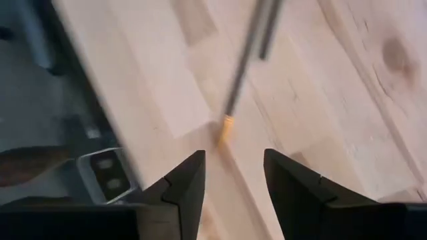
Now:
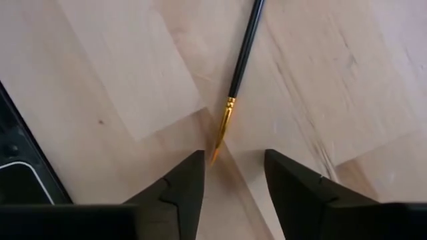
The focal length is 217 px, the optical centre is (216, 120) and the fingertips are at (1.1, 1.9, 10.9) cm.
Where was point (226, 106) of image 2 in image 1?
[225, 120]
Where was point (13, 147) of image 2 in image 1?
[113, 139]
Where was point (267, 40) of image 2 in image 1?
[249, 86]
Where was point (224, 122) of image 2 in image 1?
[224, 129]
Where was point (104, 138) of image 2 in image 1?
[158, 136]
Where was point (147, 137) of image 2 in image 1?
[181, 136]
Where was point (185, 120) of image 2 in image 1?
[203, 127]
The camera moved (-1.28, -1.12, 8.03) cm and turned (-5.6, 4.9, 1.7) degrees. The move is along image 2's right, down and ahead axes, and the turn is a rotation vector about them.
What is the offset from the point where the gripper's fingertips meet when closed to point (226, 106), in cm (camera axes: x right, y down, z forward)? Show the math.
Match in image 1: (225, 120)
Lens distortion: small
With the camera's turn undone = (225, 120) rotated by (5.6, -4.9, -1.7) degrees = (206, 99)
Parallax in x = 206 - 226 = -20 px
Pixels from centre = 206 - 216 = -10 px
Depth = (focal length * move right - pixels from centre * move ahead) / parallax = (217 * (-1.28) - (-10) * 8.03) / (-20) = (-277.76 - (-80.3)) / (-20) = -197.46 / (-20) = 9.9 cm
Right of the camera = (x - centre x) * depth / focal length = (226 - 216) * 9.9 / 217 = 0.5 cm
Down from the camera = (y - centre y) * depth / focal length = (106 - 120) * 9.9 / 217 = -0.6 cm
Offset = (right, down, depth) - fingertips = (0.5, -0.6, 9.9) - (1.1, 1.9, 10.9) = (-0.6, -2.5, -1.0) cm
Would closing now pinch that exact spot? no
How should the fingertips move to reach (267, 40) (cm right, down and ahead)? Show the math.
Match in image 1: (249, 86)
Lens distortion: small
With the camera's turn undone = (249, 86) rotated by (5.6, -4.9, -1.7) degrees = (229, 64)
Parallax in x = 229 - 267 = -38 px
Pixels from centre = 229 - 216 = 13 px
Depth = (focal length * move right - pixels from centre * move ahead) / parallax = (217 * (-1.28) - 13 * 8.03) / (-38) = (-277.76 - 104.39) / (-38) = -382.15 / (-38) = 10.1 cm
Right of the camera = (x - centre x) * depth / focal length = (267 - 216) * 10.1 / 217 = 2.4 cm
Down from the camera = (y - centre y) * depth / focal length = (40 - 120) * 10.1 / 217 = -3.7 cm
Offset = (right, down, depth) - fingertips = (2.4, -3.7, 10.1) - (1.1, 1.9, 10.9) = (1.3, -5.6, -0.8) cm
Would closing now pinch that exact spot? no
